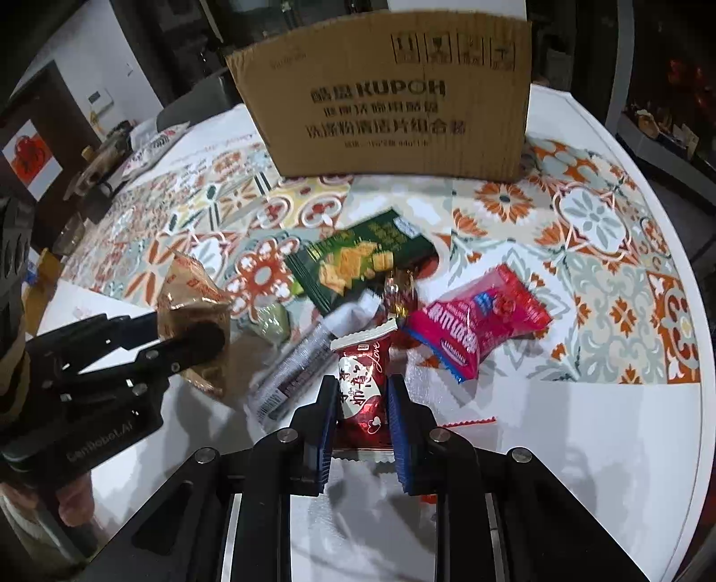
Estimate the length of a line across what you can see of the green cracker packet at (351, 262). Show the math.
Physical size ≈ 9.4 cm
Edge pixels: (292, 291), (415, 231)
Size in pixels = sqrt((415 - 292)^2 + (291 - 231)^2) = 137 px
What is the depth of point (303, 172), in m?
0.251
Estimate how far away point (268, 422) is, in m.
0.144
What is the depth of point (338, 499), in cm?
12.4
